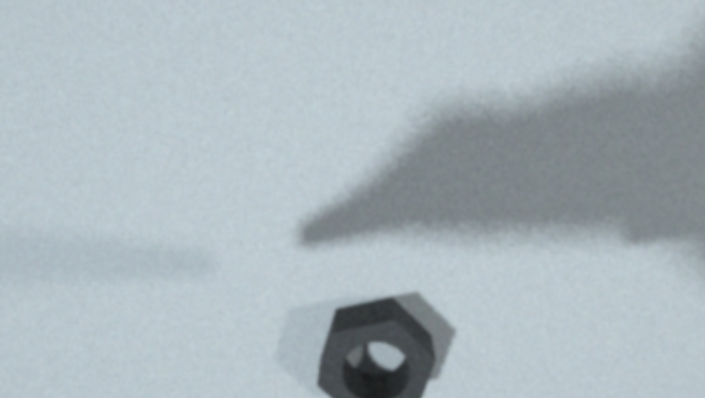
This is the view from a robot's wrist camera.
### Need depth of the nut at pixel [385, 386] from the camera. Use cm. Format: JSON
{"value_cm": 19.4}

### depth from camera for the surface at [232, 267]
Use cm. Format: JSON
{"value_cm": 19.2}

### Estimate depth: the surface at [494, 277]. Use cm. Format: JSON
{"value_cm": 19.2}

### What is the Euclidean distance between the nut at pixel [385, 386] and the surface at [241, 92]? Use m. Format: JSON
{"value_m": 0.081}

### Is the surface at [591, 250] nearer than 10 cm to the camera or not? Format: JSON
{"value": false}

